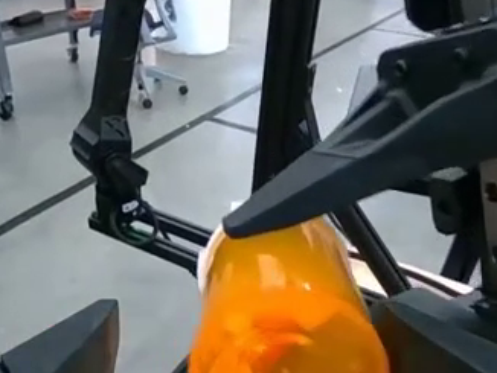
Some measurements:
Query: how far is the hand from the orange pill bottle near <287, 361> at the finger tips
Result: 17 millimeters
